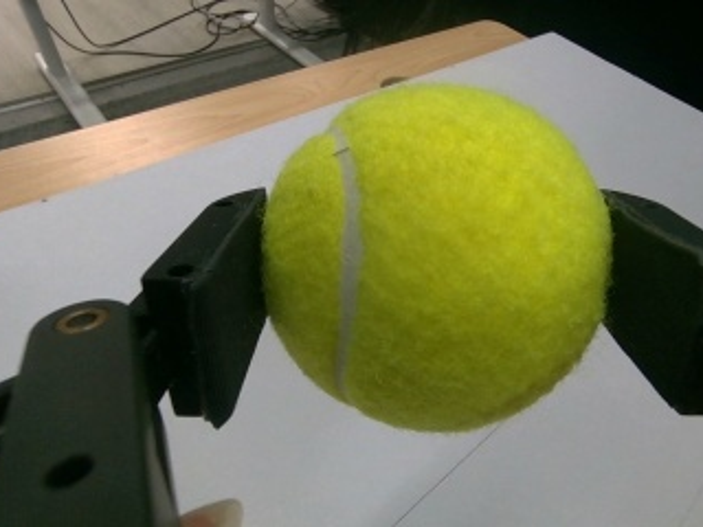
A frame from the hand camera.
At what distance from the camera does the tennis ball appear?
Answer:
Approximately 7.7 centimeters
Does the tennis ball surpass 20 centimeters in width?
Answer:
Nope
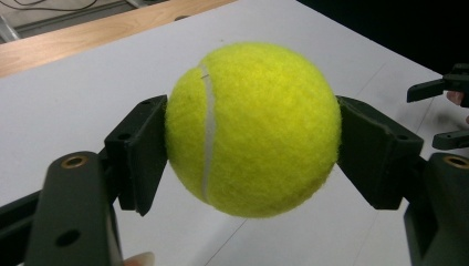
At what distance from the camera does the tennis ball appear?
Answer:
Approximately 7.7 centimeters
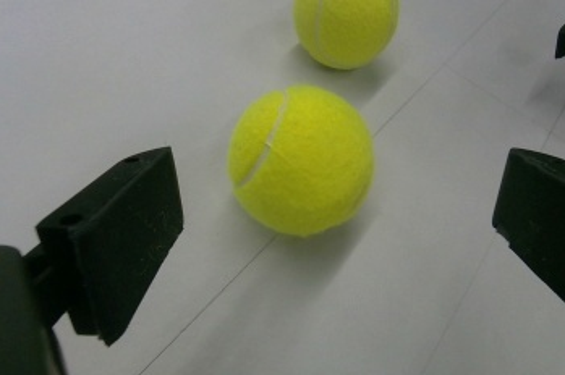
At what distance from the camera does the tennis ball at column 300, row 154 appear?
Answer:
Approximately 13.0 centimeters
